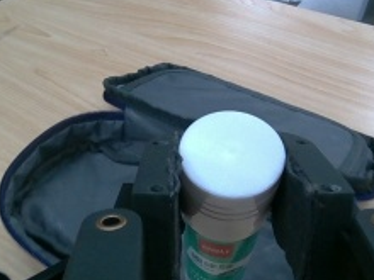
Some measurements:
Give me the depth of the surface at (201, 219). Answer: 0.096 meters
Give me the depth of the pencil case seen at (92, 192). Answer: 0.264 meters
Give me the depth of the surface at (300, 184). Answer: 0.080 meters
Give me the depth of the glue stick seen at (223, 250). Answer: 0.109 meters
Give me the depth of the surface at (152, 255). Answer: 0.078 meters
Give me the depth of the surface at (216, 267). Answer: 0.125 meters
